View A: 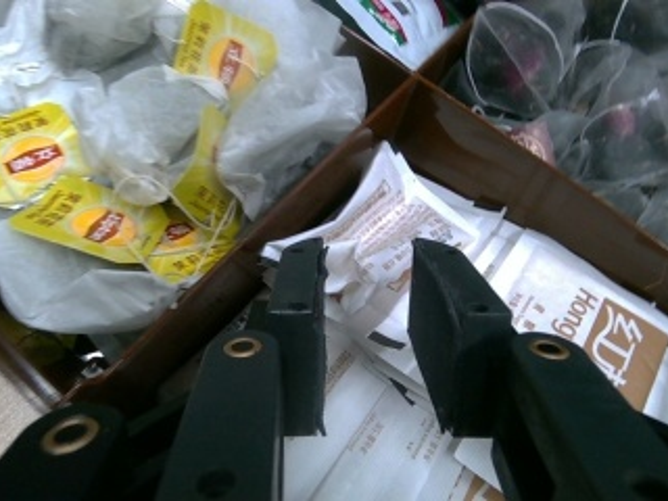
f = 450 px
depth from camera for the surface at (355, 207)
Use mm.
119mm

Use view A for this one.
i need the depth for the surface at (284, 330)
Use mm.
74mm

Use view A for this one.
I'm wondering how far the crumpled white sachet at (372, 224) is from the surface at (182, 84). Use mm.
73mm

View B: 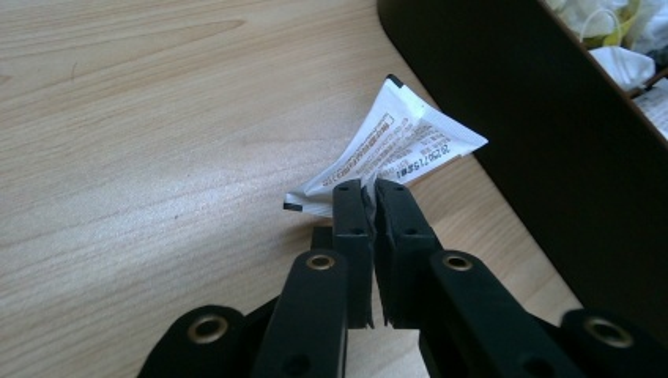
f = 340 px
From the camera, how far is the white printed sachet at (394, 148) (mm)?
106mm

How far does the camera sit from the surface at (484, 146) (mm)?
149mm

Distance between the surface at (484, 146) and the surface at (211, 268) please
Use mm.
121mm

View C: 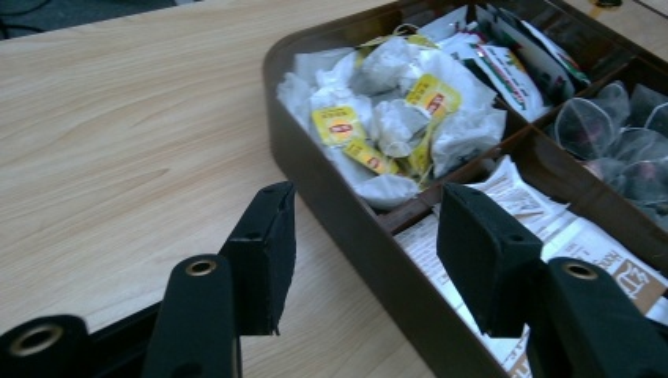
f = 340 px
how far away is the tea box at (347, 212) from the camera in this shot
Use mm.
169mm

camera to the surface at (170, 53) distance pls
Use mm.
278mm

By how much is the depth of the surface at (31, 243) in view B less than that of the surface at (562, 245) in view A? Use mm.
40mm

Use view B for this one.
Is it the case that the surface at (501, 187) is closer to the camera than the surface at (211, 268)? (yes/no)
no

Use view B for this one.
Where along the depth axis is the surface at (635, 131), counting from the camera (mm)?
98mm

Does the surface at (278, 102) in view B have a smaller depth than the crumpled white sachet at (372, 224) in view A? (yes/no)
no

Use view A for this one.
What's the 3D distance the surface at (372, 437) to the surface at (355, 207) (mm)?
64mm

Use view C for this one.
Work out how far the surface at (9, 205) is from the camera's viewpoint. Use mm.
196mm

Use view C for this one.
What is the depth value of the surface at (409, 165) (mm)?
200mm

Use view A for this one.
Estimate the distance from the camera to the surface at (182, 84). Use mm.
135mm

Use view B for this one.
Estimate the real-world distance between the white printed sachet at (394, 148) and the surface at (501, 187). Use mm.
71mm

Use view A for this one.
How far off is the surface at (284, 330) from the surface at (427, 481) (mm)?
76mm

